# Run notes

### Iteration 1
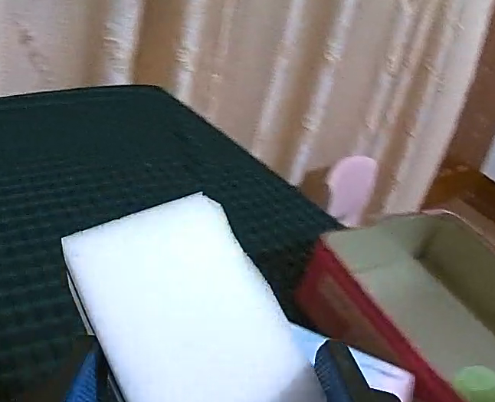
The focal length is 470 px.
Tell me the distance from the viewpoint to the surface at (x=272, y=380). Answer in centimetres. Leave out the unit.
10.8

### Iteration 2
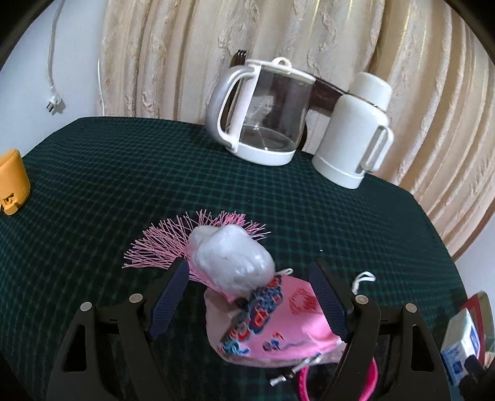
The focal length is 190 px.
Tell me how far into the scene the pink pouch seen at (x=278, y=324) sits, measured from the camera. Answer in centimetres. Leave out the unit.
10.5
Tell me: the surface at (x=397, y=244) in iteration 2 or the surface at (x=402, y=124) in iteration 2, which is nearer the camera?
surface at (x=397, y=244) in iteration 2
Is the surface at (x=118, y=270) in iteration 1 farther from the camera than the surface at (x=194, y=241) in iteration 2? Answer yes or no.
no
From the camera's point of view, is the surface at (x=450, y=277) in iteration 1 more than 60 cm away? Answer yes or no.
no
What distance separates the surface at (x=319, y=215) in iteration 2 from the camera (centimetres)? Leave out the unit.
26.7
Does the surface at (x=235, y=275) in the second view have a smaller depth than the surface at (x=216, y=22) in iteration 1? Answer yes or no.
yes
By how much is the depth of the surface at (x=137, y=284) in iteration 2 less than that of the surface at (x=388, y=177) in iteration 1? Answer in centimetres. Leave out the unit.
134.3
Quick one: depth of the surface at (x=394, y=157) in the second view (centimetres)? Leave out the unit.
54.3
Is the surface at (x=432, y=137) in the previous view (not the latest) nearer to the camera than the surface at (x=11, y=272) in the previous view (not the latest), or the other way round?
surface at (x=11, y=272) in the previous view (not the latest)
